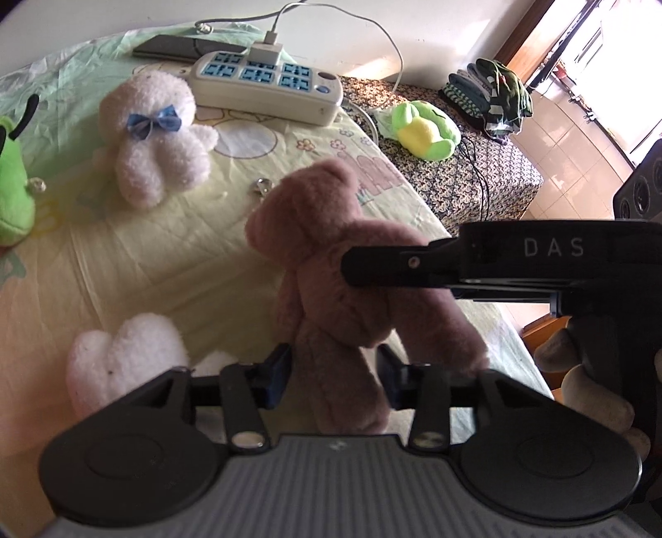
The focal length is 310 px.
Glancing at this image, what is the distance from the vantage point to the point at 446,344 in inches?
4.98

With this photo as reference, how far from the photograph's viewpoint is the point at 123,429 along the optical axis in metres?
0.053

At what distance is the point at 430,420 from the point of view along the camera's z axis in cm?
6.8

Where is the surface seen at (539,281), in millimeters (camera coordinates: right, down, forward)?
(68, 2, 91)

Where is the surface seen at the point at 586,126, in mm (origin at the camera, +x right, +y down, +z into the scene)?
(1665, -1017, 1409)

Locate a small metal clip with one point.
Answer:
[261,186]

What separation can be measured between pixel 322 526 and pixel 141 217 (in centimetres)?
21.2

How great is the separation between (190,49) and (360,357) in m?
0.444

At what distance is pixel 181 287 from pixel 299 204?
0.290ft

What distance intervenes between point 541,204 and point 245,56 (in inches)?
95.95

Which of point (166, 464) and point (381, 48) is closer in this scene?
point (166, 464)

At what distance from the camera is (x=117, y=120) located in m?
0.153

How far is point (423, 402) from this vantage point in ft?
0.253

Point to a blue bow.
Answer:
(167, 119)

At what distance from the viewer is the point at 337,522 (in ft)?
0.127

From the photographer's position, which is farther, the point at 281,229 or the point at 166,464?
the point at 281,229

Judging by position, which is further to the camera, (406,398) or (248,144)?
(248,144)

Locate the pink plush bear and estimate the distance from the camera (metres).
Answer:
[331, 265], 0.150 metres

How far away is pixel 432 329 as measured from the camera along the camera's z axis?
0.130m

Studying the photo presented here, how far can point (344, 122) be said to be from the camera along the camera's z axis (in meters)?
0.322
